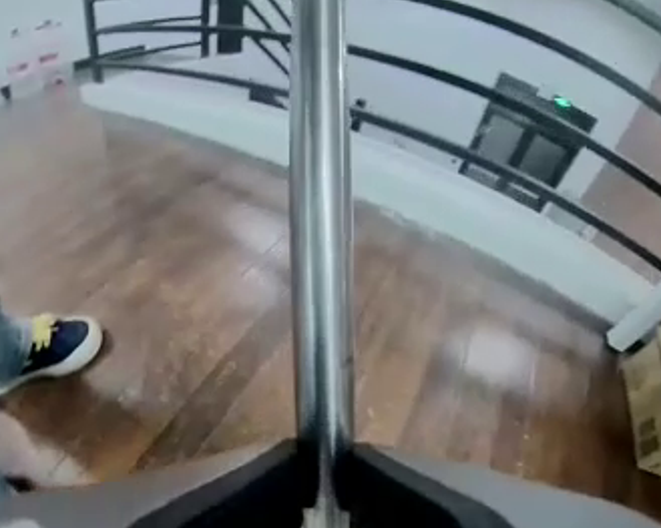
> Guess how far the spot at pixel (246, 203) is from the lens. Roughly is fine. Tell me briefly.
Its depth is about 33 inches.
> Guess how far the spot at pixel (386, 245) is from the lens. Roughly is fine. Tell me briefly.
Its depth is about 30 inches.
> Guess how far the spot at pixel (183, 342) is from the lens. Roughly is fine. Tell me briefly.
Its depth is about 20 inches.
